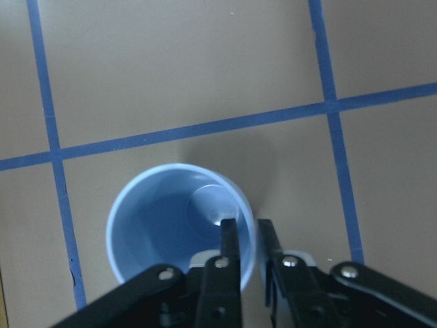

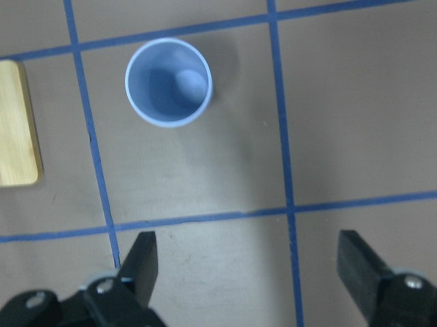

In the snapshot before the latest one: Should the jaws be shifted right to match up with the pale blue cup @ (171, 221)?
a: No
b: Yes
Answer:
a: No
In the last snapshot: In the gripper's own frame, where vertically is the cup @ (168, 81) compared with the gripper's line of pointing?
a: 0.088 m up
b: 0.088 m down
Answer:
a: 0.088 m up
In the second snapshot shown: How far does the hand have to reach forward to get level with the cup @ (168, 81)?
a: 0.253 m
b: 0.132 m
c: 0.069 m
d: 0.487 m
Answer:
a: 0.253 m
